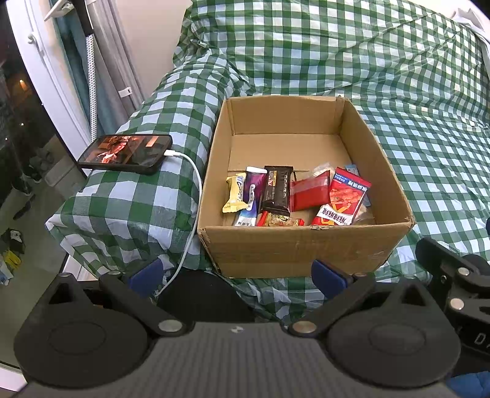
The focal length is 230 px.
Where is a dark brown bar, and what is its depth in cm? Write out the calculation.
Pixel: (277, 189)
Endpoints: (264, 190), (289, 191)
Apparent size = sqrt((289 - 264)**2 + (191 - 190)**2) = 25 px
Physical size ~ 4.5 cm
Depth = focal length * physical size / apparent size = 230 * 4.5 / 25 = 41.4 cm
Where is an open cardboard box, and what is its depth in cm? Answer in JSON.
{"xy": [306, 248], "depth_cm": 26.8}
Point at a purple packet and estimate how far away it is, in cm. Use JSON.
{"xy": [254, 188], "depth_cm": 40.2}
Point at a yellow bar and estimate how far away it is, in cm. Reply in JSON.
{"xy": [234, 193], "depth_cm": 36.4}
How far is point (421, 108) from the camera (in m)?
0.578
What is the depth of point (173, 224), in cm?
27.6
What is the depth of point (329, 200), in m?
0.334
